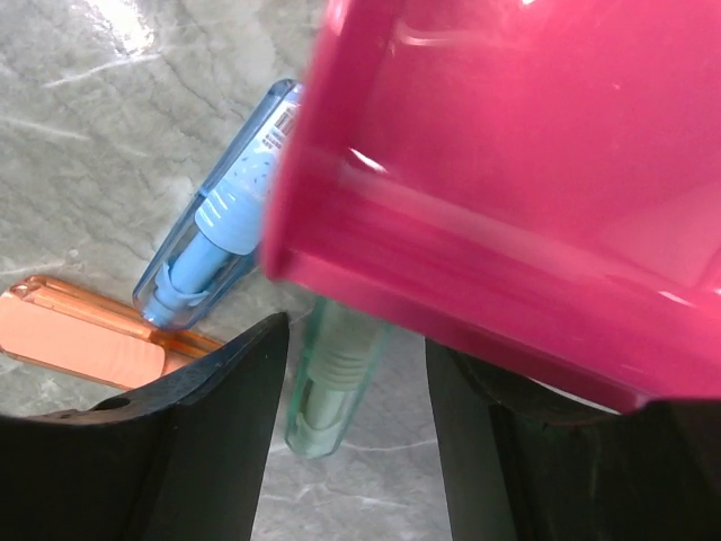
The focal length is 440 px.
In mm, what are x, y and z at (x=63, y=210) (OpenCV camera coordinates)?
(-90, -17, 128)

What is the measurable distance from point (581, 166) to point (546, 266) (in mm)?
30

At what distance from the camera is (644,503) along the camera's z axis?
0.034 meters

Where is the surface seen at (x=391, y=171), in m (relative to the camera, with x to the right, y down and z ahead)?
(0.006, -0.028, 0.128)

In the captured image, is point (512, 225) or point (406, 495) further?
point (406, 495)

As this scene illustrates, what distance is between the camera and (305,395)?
0.158 m

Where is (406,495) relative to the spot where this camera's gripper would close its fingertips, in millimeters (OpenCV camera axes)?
(22, 81, 44)

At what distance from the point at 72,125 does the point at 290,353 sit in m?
0.095

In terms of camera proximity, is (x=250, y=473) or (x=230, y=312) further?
(x=230, y=312)

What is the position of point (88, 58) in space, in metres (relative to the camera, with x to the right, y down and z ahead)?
(-0.073, -0.055, 0.114)

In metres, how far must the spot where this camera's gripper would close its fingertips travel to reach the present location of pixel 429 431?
0.064

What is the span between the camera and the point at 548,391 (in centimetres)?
8.2

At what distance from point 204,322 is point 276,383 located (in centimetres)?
3.6

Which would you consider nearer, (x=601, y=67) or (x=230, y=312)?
(x=601, y=67)

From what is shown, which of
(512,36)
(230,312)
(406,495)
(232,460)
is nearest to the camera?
(232,460)

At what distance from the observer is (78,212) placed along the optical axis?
12.9 cm

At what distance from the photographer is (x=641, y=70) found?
11.6 cm

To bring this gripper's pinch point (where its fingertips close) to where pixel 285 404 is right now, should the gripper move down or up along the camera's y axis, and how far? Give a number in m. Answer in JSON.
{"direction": "down", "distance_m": 0.032}

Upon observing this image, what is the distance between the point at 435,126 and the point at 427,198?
2.0 centimetres

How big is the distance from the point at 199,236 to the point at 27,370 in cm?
8.5

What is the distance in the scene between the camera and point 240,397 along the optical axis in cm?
9.8

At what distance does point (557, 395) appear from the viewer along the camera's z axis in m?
0.079

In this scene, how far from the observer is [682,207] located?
0.128 m

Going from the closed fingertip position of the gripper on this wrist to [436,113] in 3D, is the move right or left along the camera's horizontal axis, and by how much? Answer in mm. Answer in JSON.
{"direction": "right", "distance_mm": 24}

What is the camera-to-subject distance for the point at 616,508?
38mm

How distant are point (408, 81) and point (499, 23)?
0.088 feet

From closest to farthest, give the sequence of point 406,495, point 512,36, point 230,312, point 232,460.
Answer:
point 232,460
point 512,36
point 230,312
point 406,495
